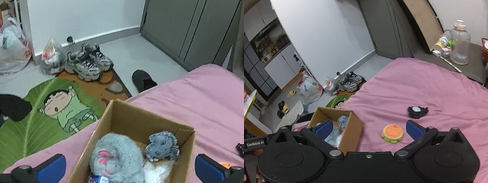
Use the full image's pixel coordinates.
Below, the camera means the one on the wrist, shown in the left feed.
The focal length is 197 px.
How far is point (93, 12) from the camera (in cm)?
118.3
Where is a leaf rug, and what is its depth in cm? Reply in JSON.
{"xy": [33, 125], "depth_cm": 87.0}
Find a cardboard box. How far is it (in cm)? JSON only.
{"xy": [133, 120], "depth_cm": 34.6}
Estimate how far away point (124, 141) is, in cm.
29.8
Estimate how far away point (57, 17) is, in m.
1.041
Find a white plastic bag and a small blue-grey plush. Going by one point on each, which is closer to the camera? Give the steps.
White plastic bag: at (157, 176), depth ≈ 29.4 cm
Small blue-grey plush: at (162, 145), depth ≈ 33.4 cm
Comparison: 29.4 < 33.4
Closer: white plastic bag
